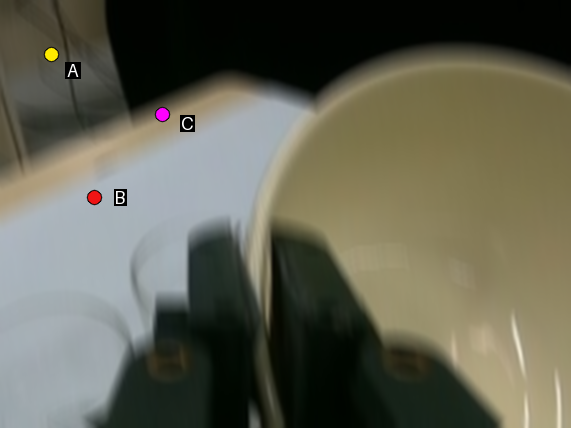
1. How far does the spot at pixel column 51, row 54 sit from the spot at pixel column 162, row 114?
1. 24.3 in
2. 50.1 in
2
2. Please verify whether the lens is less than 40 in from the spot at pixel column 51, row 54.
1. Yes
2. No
2
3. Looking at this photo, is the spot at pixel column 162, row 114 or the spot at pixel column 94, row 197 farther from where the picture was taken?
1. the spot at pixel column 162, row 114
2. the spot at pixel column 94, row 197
1
